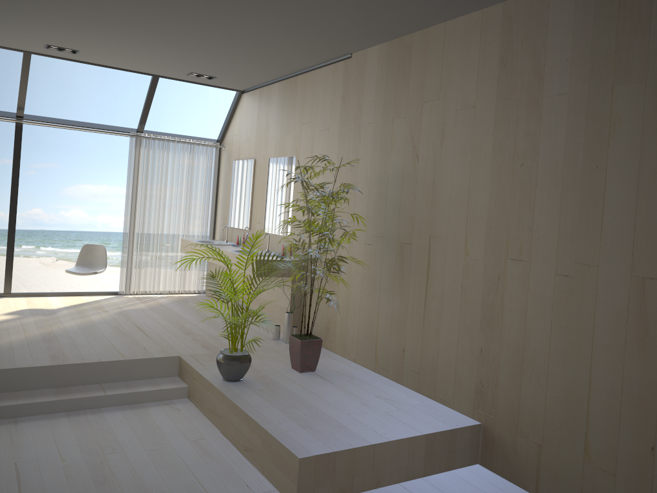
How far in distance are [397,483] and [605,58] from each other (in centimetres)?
268

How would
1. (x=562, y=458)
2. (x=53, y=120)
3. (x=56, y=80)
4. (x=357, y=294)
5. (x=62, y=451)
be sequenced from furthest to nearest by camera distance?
(x=56, y=80)
(x=53, y=120)
(x=357, y=294)
(x=62, y=451)
(x=562, y=458)

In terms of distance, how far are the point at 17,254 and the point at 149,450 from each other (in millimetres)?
14395

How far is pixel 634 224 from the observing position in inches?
115

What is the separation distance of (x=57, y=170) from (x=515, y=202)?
50.8 feet

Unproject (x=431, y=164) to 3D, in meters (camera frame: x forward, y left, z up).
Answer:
(4.22, -0.77, 0.61)

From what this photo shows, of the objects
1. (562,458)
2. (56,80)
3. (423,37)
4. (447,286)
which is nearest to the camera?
(562,458)

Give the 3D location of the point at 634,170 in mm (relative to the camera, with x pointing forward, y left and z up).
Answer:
(2918, -1577, 392)

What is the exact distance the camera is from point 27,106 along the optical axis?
15568mm

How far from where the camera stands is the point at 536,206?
11.2 ft

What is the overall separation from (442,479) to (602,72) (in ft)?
8.30

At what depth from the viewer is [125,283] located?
7.37 meters

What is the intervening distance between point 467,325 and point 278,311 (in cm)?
254

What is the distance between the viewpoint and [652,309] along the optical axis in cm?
284

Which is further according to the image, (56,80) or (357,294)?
(56,80)

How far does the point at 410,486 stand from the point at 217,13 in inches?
141

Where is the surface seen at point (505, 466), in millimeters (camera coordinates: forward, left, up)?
(3607, -1092, -1352)

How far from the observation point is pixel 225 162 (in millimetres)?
7740

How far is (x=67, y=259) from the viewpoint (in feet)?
53.9

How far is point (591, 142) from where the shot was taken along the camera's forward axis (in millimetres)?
3124

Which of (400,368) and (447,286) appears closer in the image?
(447,286)

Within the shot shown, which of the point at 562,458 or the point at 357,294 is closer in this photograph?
the point at 562,458

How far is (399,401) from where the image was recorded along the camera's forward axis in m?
4.07
